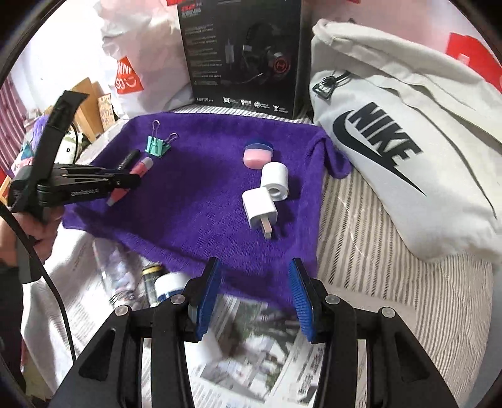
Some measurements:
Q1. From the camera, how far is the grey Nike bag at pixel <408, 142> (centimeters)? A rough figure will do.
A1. It's roughly 13 centimeters from the lens.

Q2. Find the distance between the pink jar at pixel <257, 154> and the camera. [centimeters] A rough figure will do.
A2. Somewhere near 22 centimeters.

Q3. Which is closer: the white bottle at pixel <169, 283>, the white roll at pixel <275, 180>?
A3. The white bottle, it seems.

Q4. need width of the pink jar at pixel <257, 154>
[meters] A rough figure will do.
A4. Looks like 0.04 meters.

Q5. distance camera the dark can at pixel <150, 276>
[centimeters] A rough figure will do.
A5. The depth is 16 centimeters.

